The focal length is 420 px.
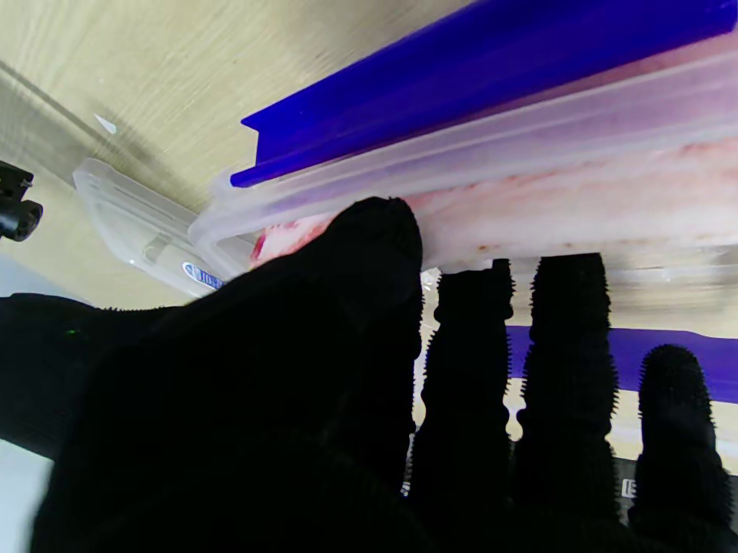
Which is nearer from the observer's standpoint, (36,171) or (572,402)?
(572,402)

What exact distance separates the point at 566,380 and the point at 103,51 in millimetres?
232

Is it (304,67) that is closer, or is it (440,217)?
(440,217)

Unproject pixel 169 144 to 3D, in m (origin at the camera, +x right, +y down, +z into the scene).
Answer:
(-0.105, -0.071, 0.239)

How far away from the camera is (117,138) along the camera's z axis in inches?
10.10

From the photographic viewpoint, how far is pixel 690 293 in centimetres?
16.7

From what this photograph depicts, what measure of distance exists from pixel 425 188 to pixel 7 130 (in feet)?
1.091

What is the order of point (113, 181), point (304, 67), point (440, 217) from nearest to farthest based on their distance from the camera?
point (440, 217) < point (304, 67) < point (113, 181)

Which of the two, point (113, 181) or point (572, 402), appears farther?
point (113, 181)

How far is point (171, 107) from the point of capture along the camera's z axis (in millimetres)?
212

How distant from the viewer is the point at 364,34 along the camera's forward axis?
139 mm

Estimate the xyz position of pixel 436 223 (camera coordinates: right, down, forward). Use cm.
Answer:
(1.7, -1.3, 10.3)

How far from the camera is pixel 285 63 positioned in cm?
16.2

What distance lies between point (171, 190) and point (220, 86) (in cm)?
11.5

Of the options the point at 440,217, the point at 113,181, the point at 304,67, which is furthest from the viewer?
the point at 113,181

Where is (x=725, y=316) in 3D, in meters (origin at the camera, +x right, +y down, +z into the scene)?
(0.160, 0.018, 0.170)

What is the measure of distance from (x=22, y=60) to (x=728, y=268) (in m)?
0.345

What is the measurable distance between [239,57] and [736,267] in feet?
0.695

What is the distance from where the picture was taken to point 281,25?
15.0 centimetres

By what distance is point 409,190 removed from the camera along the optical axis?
108 mm

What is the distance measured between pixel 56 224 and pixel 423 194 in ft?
1.454

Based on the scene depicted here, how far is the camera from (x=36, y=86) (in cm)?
24.7

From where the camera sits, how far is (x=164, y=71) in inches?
7.62
